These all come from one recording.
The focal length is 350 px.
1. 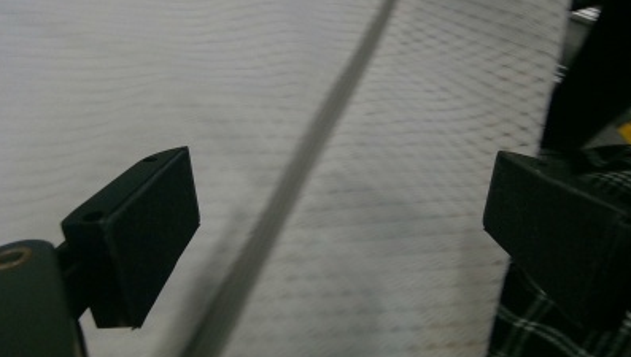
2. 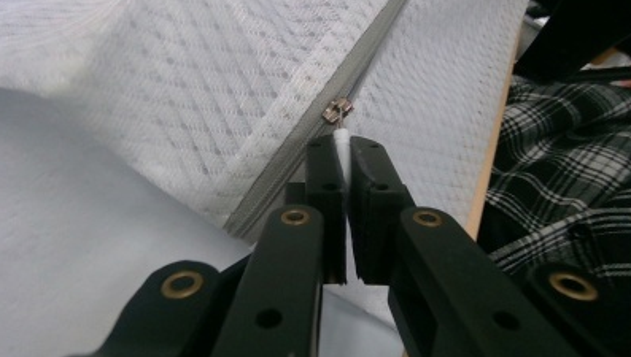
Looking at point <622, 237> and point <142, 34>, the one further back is point <622, 237>.
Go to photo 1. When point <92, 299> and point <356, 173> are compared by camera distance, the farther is point <356, 173>.
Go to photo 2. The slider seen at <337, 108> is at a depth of 144 mm.
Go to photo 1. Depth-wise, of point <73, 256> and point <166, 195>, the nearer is point <73, 256>.
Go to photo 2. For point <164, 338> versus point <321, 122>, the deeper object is point <321, 122>.
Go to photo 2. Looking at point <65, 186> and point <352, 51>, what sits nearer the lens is point <65, 186>.
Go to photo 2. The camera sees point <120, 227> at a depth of 113 mm.
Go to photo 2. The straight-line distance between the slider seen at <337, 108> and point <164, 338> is 113 mm.
